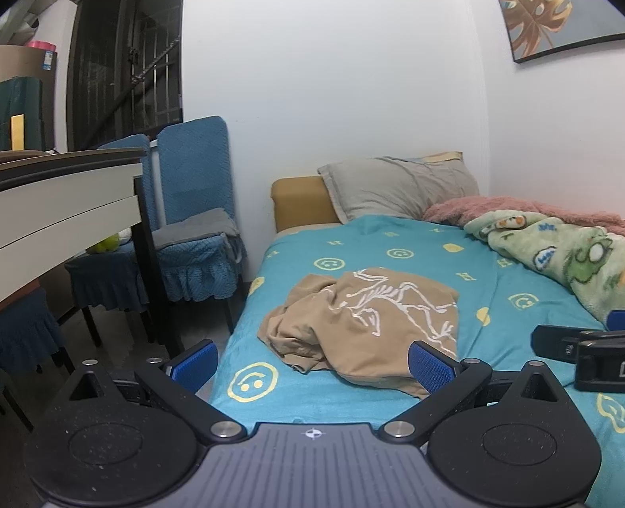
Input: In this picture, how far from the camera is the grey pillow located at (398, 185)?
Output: approx. 112.8 centimeters
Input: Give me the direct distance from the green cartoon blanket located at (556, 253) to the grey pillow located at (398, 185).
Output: approx. 68.7 centimeters
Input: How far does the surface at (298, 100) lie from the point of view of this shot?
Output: approx. 123.0 centimeters
